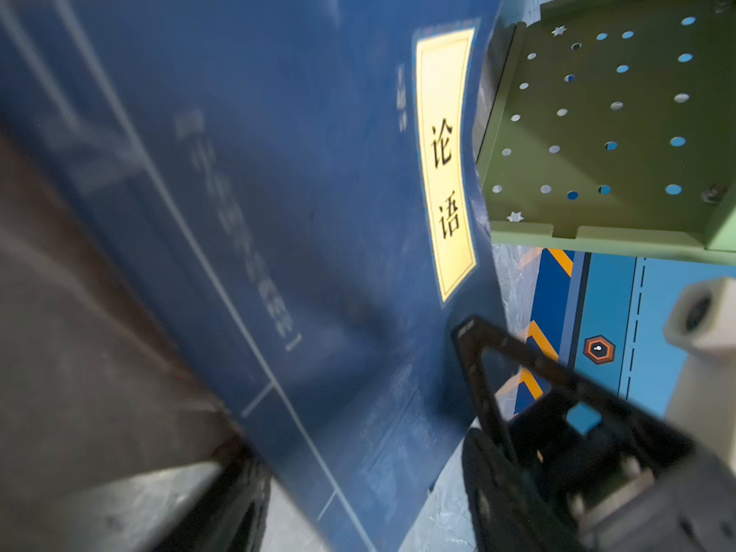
Q: Depth of point (214, 407) from the viewer? Don't use digits.
A: eight centimetres
Q: depth of point (362, 216)
Don't use digits.
A: nine centimetres
Q: depth check: point (564, 185) vs point (431, 70), which is farther
A: point (564, 185)
Q: ok so point (618, 372) and point (439, 172), which one is further away from the camera in this shot
A: point (618, 372)
